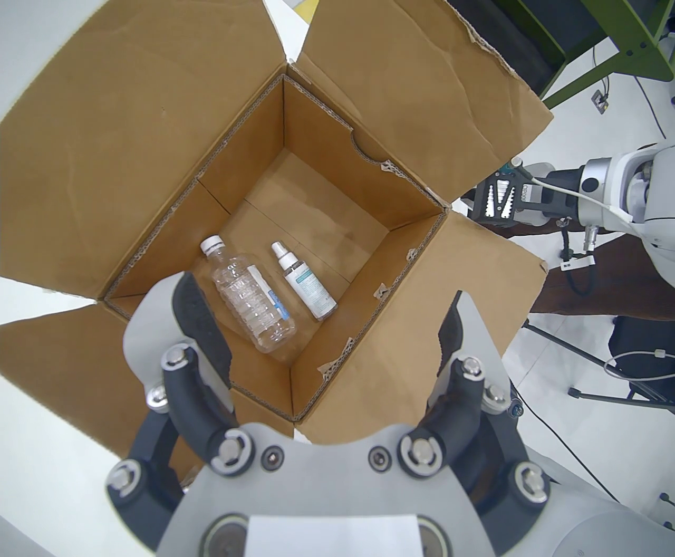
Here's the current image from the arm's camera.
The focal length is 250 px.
Question: Tell which is farther away: pixel (x=106, y=296) or the small white-capped spray bottle at (x=305, y=285).
Answer: That's the small white-capped spray bottle at (x=305, y=285).

Question: Could you figure out which of pixel (x=423, y=213) and pixel (x=176, y=99) is farther away?
Answer: My answer is pixel (x=423, y=213).

Question: Compare pixel (x=235, y=37) with the brown cardboard box at (x=327, y=157): which one is closer to the camera?
Answer: Pixel (x=235, y=37) is closest.

Question: Which one is deeper in the image, pixel (x=568, y=36) or pixel (x=243, y=291)?
Answer: I'd go with pixel (x=568, y=36).

